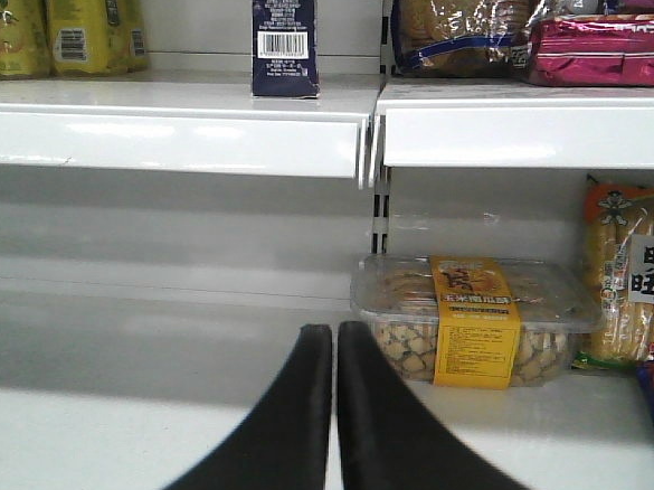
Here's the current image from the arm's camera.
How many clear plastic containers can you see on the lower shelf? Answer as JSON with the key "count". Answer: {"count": 1}
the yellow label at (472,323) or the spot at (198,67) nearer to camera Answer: the yellow label at (472,323)
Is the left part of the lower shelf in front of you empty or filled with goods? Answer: The left part of the lower shelf is empty.
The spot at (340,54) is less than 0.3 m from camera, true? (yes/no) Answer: no
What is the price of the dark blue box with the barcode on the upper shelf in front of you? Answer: Can't tell from the photo.
